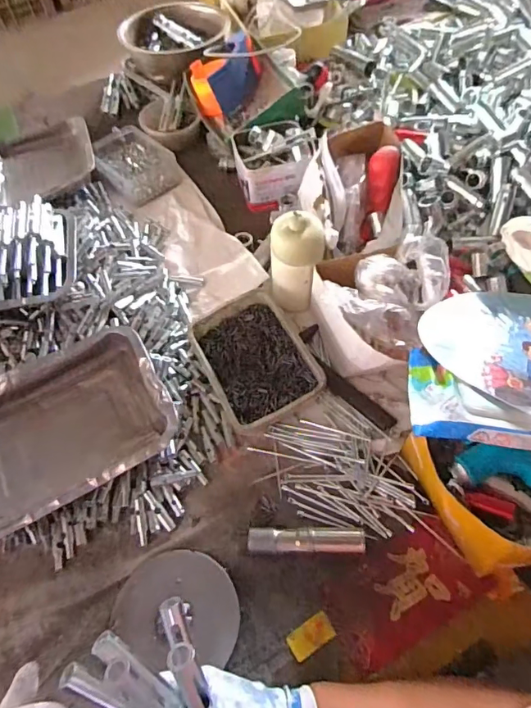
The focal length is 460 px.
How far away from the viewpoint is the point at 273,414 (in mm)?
551

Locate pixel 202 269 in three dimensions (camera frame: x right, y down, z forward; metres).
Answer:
(-0.096, -0.129, 0.707)

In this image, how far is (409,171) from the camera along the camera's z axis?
2.255 ft

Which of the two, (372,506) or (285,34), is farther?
(285,34)

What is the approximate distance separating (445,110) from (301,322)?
1.519 ft

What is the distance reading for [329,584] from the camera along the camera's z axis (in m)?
0.477

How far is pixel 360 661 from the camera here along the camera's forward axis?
17.38 inches

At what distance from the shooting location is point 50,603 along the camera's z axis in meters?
0.484

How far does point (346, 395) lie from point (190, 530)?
0.245 m

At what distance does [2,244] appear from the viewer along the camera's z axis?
0.615 metres

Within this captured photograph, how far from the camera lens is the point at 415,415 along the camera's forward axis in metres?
0.443

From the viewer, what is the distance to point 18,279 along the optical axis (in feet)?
2.009

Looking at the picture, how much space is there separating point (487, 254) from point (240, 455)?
42.3cm

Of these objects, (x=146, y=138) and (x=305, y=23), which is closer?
(x=146, y=138)

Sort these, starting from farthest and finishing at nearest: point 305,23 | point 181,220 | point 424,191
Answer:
point 305,23
point 181,220
point 424,191

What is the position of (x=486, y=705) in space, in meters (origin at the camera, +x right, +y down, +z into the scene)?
(0.173, 0.276, 0.364)

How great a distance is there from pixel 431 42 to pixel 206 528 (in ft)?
3.110

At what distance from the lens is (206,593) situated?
476 mm

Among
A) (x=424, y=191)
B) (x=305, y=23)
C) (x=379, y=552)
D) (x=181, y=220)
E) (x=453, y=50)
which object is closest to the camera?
(x=379, y=552)

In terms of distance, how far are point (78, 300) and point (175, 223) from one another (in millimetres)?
212

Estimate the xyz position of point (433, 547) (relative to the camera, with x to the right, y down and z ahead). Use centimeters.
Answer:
(17.5, 20.2, 48.3)

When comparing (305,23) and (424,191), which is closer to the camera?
(424,191)

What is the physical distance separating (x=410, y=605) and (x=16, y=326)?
1.965 feet
